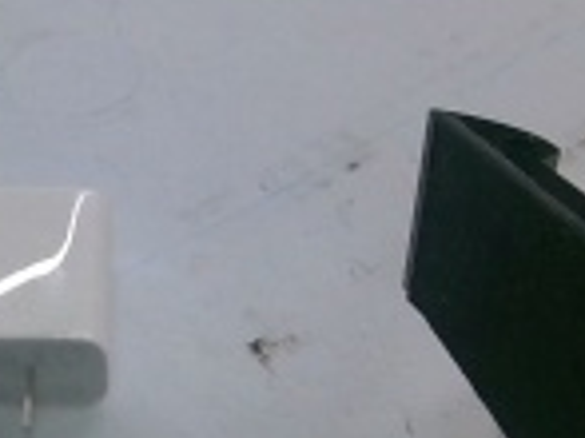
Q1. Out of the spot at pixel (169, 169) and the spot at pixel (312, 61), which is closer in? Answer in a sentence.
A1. The spot at pixel (169, 169) is closer to the camera.

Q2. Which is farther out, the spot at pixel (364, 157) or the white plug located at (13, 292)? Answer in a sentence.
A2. I'd go with the spot at pixel (364, 157).

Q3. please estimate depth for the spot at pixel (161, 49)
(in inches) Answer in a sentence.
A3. I'd estimate 12.2 in.

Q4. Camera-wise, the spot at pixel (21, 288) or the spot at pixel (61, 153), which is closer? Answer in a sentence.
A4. The spot at pixel (21, 288) is closest.

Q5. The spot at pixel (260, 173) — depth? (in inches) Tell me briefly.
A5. Approximately 10.7 in.

